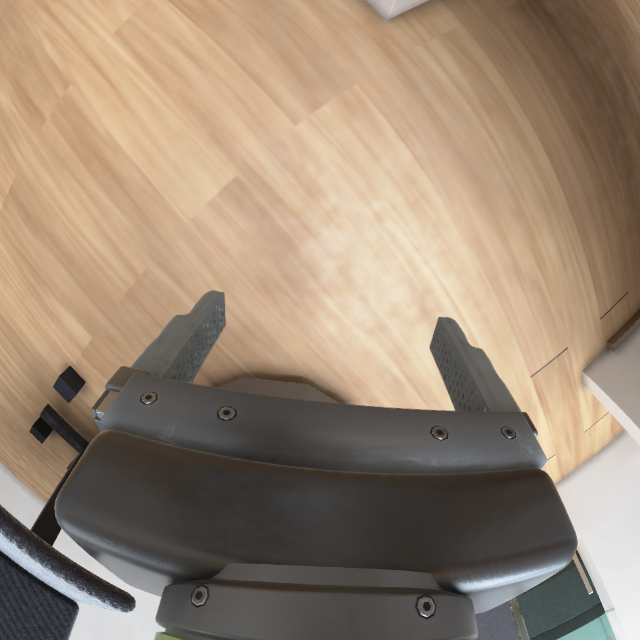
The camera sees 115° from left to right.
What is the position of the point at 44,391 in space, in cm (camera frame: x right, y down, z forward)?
(-92.5, 24.0, 77.2)

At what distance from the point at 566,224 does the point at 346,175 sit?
0.523 meters

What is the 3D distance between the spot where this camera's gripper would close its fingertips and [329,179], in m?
0.461

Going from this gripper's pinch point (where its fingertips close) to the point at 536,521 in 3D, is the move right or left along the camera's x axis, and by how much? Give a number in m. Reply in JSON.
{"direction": "right", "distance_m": 0.039}

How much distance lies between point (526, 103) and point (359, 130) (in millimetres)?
376

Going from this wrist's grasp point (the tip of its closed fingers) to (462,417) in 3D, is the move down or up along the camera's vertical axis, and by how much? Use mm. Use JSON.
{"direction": "down", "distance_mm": 25}

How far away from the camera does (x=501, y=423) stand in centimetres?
7.3

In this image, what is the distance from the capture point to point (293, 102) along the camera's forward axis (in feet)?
1.588

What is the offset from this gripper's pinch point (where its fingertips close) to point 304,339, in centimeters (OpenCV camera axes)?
(-3.9, 4.1, 51.7)

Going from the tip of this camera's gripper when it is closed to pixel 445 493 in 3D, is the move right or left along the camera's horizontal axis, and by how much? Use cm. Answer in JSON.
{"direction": "right", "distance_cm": 1.9}

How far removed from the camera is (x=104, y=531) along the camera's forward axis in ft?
0.125

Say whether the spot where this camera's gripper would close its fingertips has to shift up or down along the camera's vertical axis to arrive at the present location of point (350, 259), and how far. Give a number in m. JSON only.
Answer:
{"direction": "up", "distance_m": 0.117}

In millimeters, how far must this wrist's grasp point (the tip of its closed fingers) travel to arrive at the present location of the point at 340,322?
502

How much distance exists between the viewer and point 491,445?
66mm

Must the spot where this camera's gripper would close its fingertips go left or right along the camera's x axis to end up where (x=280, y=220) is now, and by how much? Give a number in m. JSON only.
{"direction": "left", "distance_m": 0.080}

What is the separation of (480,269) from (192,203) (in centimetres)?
60.3

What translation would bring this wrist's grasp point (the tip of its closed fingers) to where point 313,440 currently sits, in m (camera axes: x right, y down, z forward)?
(-0.007, 0.026, -0.098)

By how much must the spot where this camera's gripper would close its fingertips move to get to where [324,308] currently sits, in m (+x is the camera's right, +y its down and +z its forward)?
(0.004, -0.024, 0.488)

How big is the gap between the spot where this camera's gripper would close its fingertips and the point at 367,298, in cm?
48.9

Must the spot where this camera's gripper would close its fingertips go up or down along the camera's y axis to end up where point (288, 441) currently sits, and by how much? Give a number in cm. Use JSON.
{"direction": "down", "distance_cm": 2.6}
